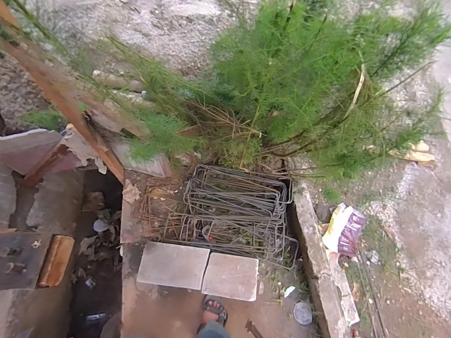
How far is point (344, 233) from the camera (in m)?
1.254
